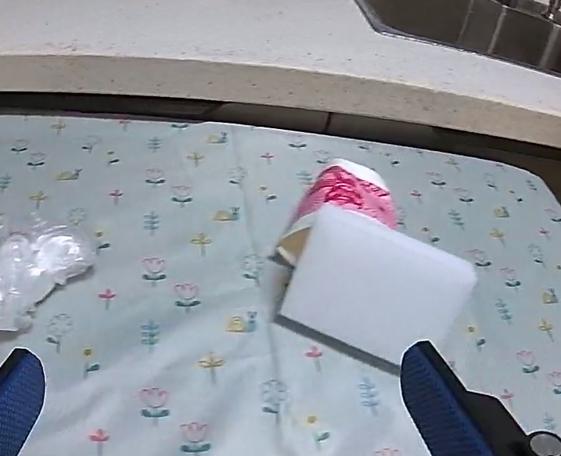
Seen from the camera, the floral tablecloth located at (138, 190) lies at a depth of 37 cm.
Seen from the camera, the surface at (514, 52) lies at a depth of 87 cm.
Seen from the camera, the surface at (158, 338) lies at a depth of 28 cm.
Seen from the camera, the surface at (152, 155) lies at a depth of 40 cm.
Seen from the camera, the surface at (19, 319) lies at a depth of 25 cm.
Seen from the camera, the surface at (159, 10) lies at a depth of 45 cm.
